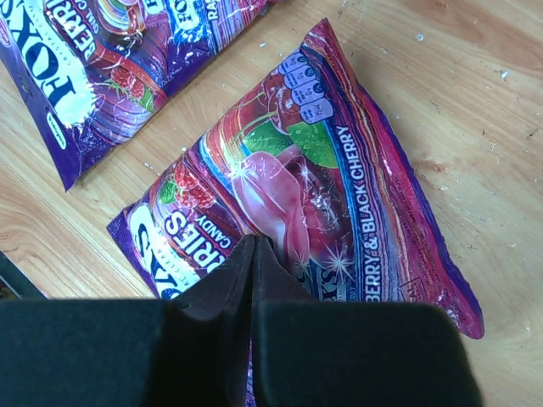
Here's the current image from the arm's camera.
For the log: distance between pixel column 102, row 292 and pixel column 180, row 78, in metres? Use a full sentence. -> Between pixel column 102, row 292 and pixel column 180, row 78, the distance is 0.140 metres.
For the log: distance between pixel column 366, row 212 and pixel column 529, row 42, in metres? Use a full sentence. -> Between pixel column 366, row 212 and pixel column 529, row 42, the distance is 0.106 metres.
For the log: distance between pixel column 239, row 302 and pixel column 120, row 270, in metres? Use a full sentence. -> Between pixel column 239, row 302 and pixel column 120, row 270, the distance is 0.152 metres.
Which is closer to the camera if you compare pixel column 366, row 212 and pixel column 180, row 78? Use a full sentence. -> For pixel column 366, row 212 versus pixel column 180, row 78, closer to the camera is pixel column 366, row 212.
What distance is pixel column 102, row 292 from the camera at, in metres? Use a full sentence. -> In camera coordinates, pixel column 102, row 292 has a depth of 0.206 metres.
Which one is closer to the lens, pixel column 239, row 302 or pixel column 303, row 172, in this image? Use a full sentence. -> The nearer to the camera, of pixel column 239, row 302 and pixel column 303, row 172, is pixel column 239, row 302.
